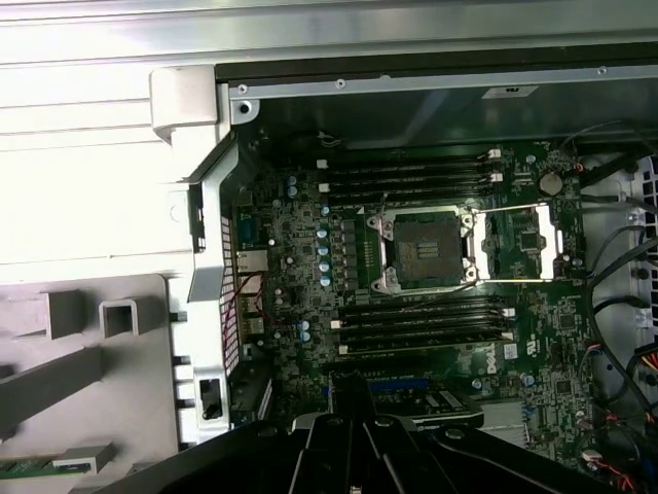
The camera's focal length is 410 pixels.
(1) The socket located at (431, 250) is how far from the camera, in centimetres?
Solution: About 35.6 cm.
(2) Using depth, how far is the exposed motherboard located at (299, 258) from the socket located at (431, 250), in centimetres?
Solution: About 11.5 cm.
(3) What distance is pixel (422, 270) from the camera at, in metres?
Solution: About 0.356 m.
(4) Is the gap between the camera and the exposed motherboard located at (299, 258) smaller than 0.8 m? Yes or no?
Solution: Yes.
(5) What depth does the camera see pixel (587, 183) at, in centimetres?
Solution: About 37.3 cm.
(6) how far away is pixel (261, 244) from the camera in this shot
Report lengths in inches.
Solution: About 13.9 in.
